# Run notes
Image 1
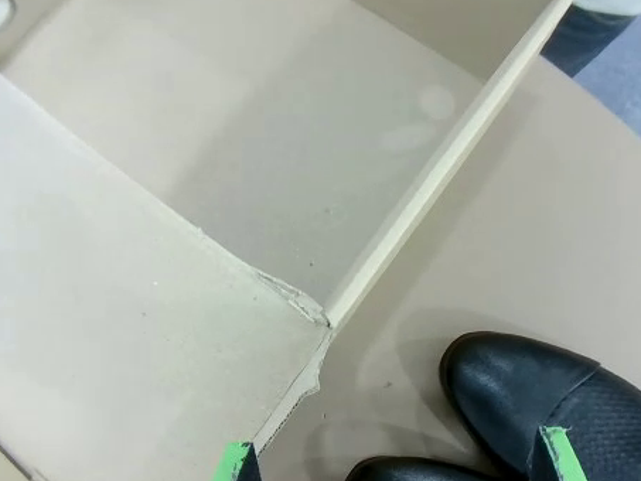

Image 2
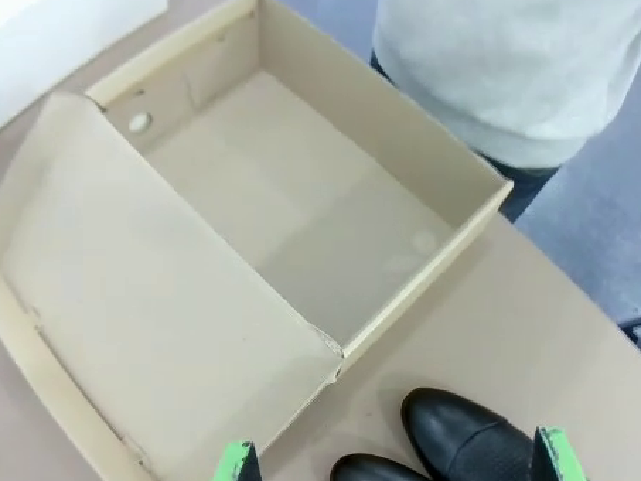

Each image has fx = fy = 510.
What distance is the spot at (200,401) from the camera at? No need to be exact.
38cm
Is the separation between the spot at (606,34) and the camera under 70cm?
Yes
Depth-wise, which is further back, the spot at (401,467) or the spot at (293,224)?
The spot at (293,224)
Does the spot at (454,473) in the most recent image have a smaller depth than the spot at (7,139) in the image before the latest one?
No
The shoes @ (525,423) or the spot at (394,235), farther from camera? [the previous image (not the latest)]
The shoes @ (525,423)
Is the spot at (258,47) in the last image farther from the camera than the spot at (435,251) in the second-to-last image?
Yes
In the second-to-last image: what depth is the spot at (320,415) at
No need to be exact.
27cm
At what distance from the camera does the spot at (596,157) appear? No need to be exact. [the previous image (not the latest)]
32cm
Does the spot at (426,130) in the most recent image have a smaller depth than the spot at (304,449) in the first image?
No
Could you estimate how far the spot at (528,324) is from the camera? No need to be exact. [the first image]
29cm
